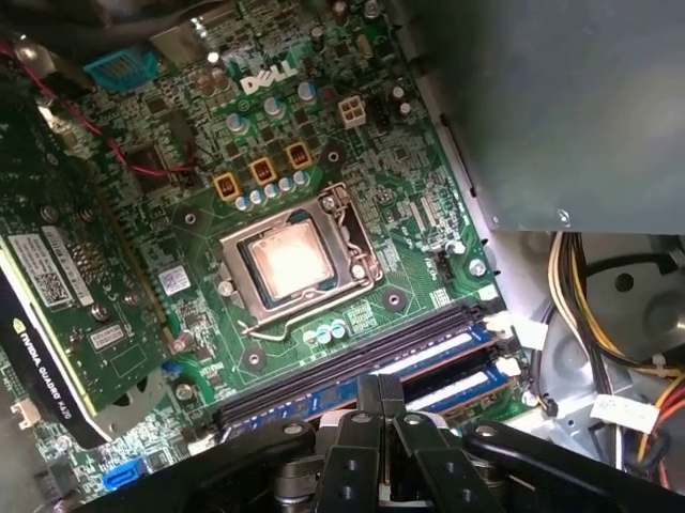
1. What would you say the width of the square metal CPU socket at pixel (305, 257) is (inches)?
1.9 in
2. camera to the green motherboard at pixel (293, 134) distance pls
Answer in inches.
7.9 in
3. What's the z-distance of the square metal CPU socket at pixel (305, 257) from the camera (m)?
0.200 m
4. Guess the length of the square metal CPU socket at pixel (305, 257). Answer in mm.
68 mm
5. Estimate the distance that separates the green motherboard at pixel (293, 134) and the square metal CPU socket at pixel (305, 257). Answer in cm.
5.9 cm
